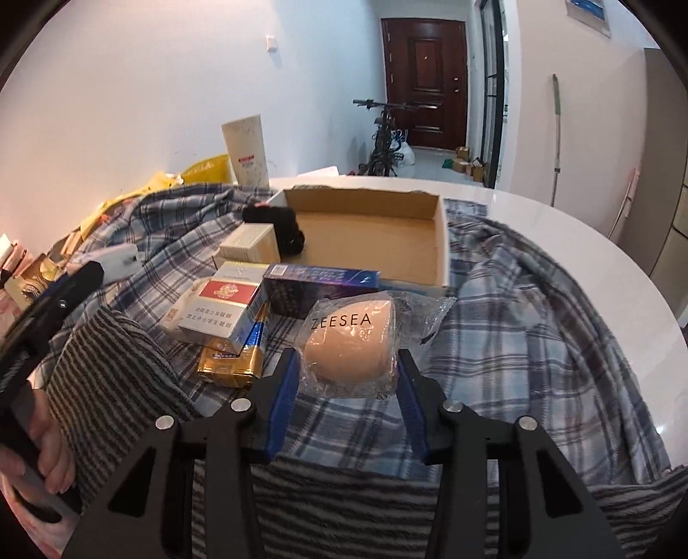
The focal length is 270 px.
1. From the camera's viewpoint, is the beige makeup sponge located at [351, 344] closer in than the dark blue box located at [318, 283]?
yes
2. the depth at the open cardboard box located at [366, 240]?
32.9 centimeters
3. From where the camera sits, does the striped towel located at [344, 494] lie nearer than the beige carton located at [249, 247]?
yes
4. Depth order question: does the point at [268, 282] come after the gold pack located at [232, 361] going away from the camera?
yes
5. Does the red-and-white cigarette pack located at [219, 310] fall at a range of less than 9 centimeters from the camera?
no
